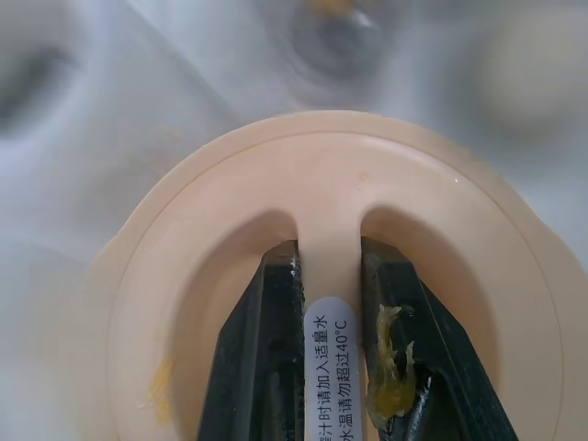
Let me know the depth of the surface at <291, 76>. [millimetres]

279

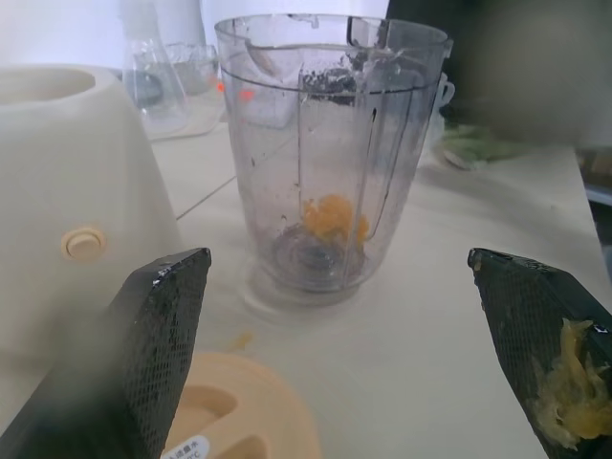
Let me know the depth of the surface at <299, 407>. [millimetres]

188

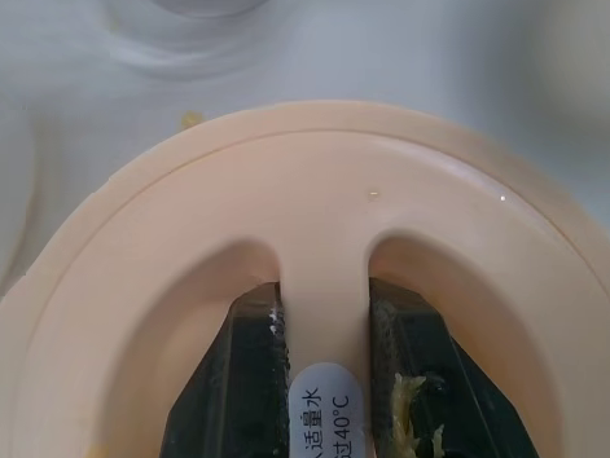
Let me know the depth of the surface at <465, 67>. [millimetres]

200

